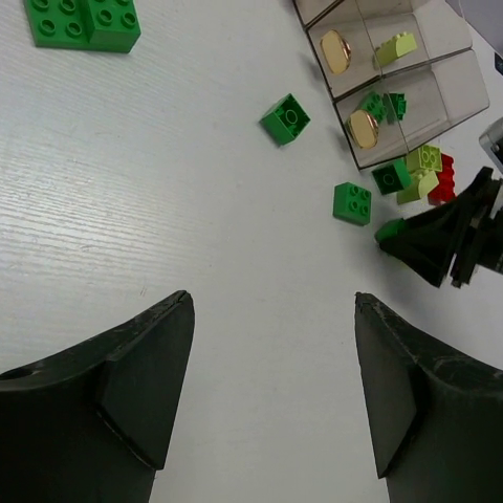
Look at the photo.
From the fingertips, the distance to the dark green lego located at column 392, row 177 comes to 35 cm.
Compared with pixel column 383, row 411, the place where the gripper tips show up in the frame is higher.
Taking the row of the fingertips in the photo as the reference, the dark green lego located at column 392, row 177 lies above it.
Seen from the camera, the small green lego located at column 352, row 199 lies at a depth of 42 cm.
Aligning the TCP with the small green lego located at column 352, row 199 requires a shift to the right.
